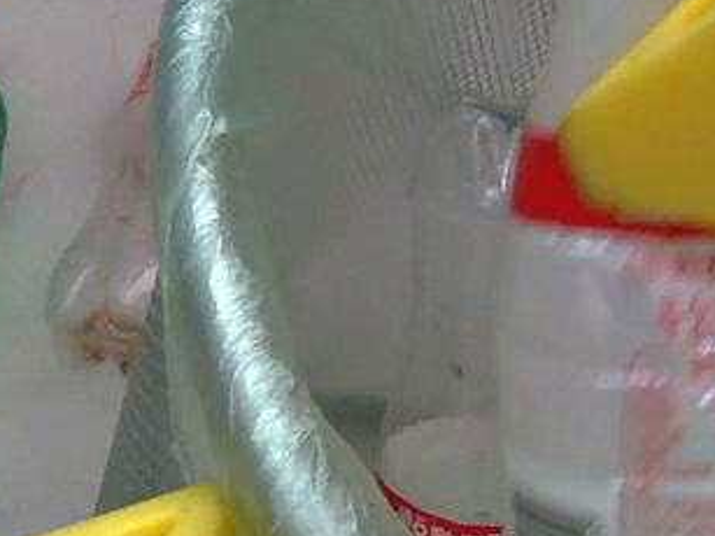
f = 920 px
I want to know how far pixel [19, 127] is from the camera.
(A) 449 millimetres
(B) 803 millimetres
A
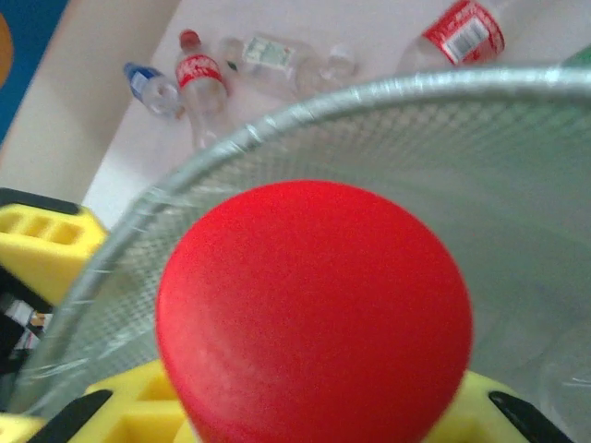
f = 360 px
I want to know how far pixel [204, 191] is from the camera.
(A) 208 millimetres
(B) 65 millimetres
(C) 116 millimetres
(D) 37 millimetres
C
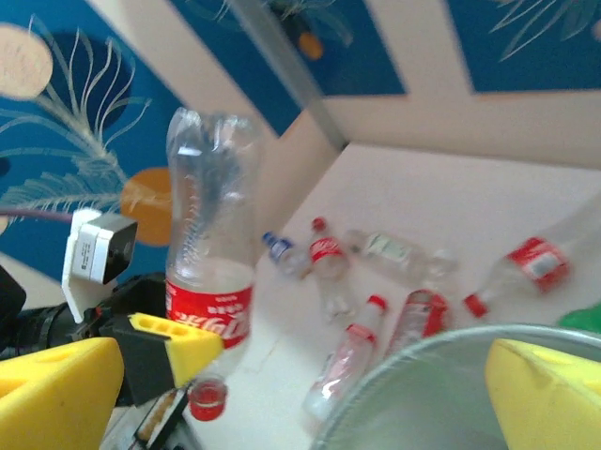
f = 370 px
I want to know how far pixel [402, 290] is from the camera.
(A) 604 millimetres
(B) 408 millimetres
A
